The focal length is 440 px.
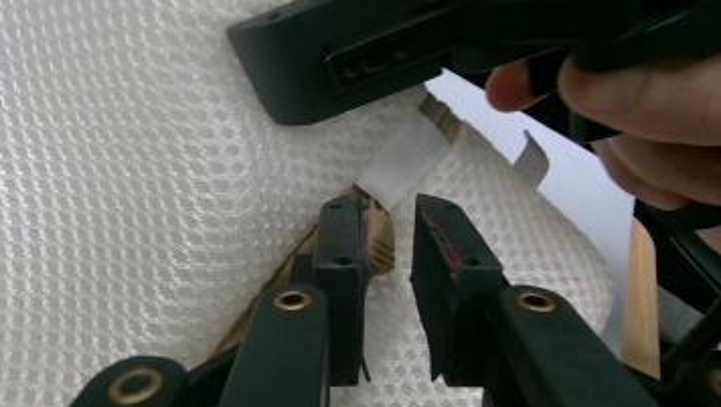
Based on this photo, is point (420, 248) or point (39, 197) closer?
point (420, 248)

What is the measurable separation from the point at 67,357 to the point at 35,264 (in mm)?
27

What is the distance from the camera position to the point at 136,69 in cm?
11.4

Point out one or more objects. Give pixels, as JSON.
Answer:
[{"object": "tan zipper", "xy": [375, 239]}]

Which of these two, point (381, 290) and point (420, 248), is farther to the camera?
point (381, 290)

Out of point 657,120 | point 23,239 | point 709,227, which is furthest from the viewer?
point 709,227

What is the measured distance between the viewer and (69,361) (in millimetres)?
115

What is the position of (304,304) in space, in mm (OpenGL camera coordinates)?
(-9, -16, -68)

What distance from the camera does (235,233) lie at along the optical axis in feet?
0.405

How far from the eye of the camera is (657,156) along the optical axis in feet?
0.389

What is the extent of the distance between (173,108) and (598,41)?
0.326 feet

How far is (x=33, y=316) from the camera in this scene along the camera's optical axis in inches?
4.50

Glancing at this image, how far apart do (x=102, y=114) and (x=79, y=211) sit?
2.8 centimetres

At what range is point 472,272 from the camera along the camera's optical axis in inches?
2.93

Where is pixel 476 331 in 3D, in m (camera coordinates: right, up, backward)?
(0.020, -0.022, -0.076)

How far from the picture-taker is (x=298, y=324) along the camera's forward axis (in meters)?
0.063

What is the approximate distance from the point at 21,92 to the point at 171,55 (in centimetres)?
4.4

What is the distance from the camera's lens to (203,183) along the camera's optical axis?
119 mm
